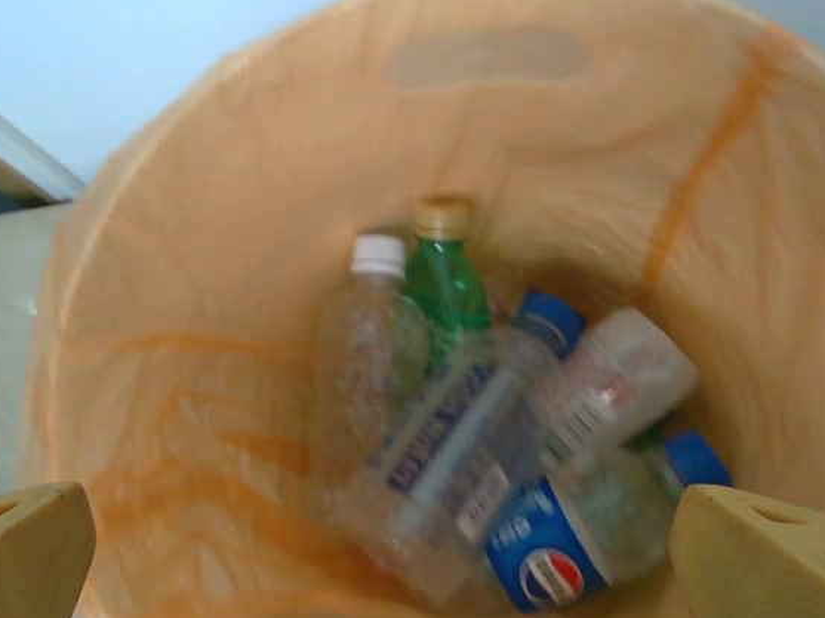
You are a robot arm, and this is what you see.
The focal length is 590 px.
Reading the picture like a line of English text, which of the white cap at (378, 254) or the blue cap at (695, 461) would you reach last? the blue cap
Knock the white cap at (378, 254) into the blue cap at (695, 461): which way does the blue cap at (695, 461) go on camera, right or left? right
